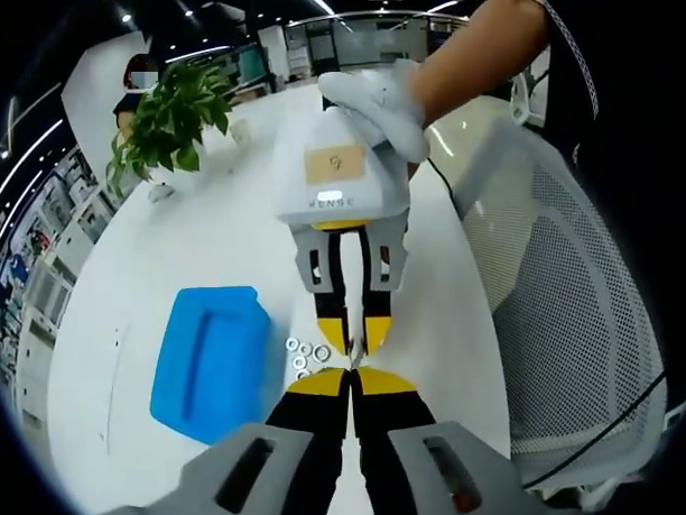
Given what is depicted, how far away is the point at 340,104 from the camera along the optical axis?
9.1cm

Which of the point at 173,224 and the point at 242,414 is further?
the point at 173,224

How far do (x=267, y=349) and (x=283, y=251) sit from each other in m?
0.142

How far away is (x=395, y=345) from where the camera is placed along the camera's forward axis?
22.5 centimetres

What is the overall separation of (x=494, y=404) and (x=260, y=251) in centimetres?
35.8

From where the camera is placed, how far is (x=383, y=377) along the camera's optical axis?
9.0cm

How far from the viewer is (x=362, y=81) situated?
79 mm

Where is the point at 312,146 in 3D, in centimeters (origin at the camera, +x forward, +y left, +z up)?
(9.2, 1.3, 4.7)

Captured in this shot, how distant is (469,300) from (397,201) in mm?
196

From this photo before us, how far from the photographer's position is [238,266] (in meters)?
0.328

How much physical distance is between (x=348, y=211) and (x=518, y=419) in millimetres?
281

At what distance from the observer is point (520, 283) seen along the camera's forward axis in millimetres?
232

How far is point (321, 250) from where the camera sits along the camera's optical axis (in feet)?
0.568

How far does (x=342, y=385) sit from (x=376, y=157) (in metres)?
0.097

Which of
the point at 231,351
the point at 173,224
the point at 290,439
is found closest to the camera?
the point at 290,439

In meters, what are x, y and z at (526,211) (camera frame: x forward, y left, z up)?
(0.234, -0.235, 0.061)

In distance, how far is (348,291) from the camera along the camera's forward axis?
0.275 m

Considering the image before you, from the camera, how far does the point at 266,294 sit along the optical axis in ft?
0.951

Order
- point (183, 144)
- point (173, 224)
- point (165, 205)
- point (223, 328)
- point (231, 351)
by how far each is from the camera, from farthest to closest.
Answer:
point (165, 205) > point (173, 224) > point (183, 144) > point (223, 328) > point (231, 351)

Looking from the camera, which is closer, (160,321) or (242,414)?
(242,414)

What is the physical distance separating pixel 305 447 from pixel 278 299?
0.245 m

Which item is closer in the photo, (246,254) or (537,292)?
(537,292)

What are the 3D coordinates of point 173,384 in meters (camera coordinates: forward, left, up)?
(0.194, 0.200, -0.146)
